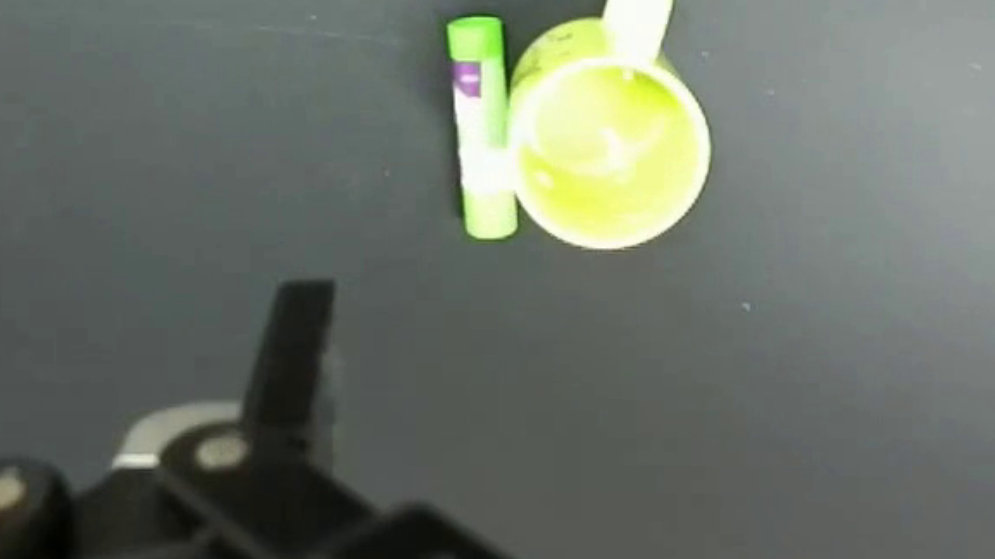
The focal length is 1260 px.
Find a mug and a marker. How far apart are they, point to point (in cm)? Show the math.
Mug: pixel (614, 159), depth ≈ 63.0 cm
Marker: pixel (485, 123), depth ≈ 61.7 cm
Offset in the image plane ≈ 6.7 cm
Depth offset = 63.0 − 61.7 = 1.3 cm
Distance = √(offset in the image plane² + depth offset²) = √(6.7² + 1.3²) = 6.8 cm
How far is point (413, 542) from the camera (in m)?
0.094
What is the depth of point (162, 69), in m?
0.642
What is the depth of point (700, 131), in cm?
54.1
